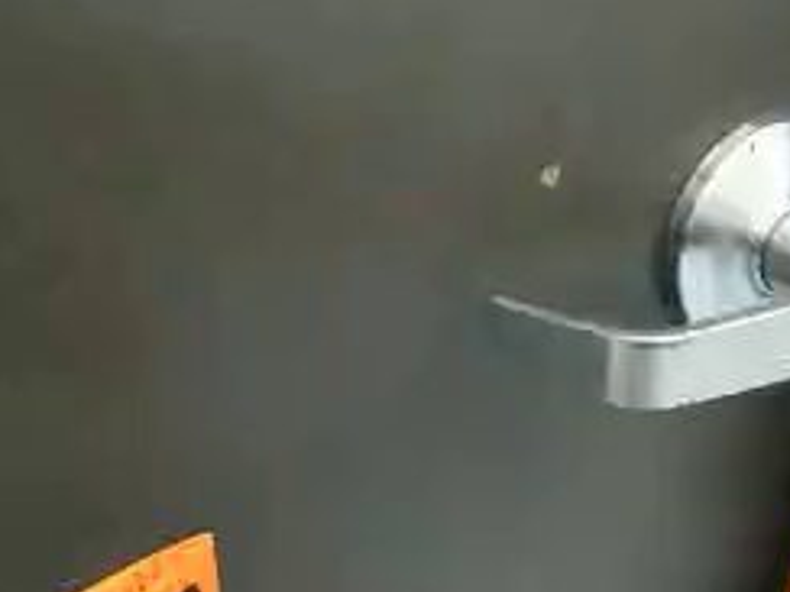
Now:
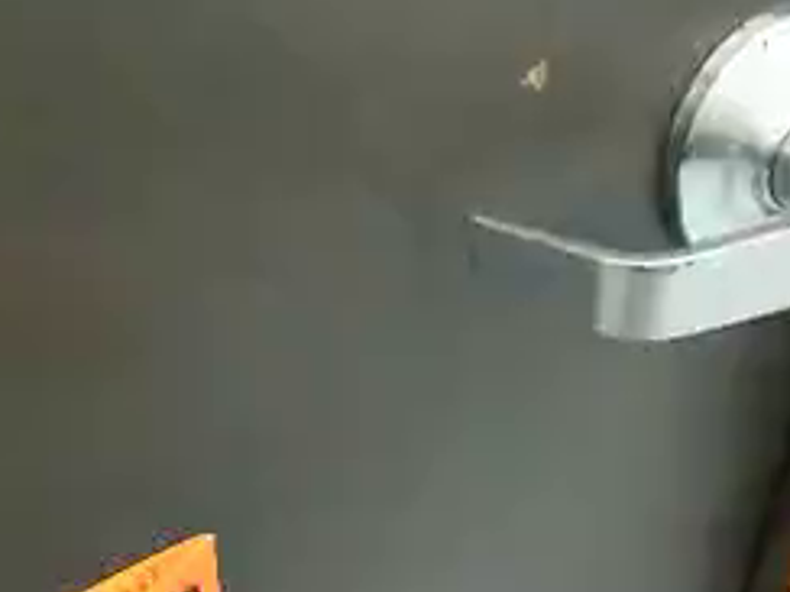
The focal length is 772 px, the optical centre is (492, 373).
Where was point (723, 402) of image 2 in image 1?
[724, 468]
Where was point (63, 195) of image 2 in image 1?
[141, 281]
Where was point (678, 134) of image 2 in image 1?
[676, 225]
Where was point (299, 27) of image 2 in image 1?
[348, 140]
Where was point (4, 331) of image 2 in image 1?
[81, 398]
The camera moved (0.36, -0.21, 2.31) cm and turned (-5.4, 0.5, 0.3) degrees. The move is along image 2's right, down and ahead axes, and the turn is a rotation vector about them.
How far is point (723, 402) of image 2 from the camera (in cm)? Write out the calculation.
Same point in image 1: (724, 468)
Lens distortion: small
Corrected for the turn = (724, 468) rotated by (5.4, -0.5, -0.3) degrees = (715, 393)
Disparity in y = 393 - 402 = -9 px, too small to triangulate
Estimated depth ≈ 33.4 cm
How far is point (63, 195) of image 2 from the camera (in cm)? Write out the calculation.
Same point in image 1: (141, 281)
Lens distortion: small
Corrected for the turn = (141, 281) rotated by (5.4, -0.5, -0.3) degrees = (127, 208)
Disparity in x = 127 - 63 = 64 px
Pixels from centre = 127 - 492 = -365 px
Depth = (focal length · move right - pixels from centre · move ahead) / disparity = (772 · 0.36 - (-365) · 2.31) / 64 = (277.92 - (-843.15)) / 64 = 1121.07 / 64 = 17.5 cm
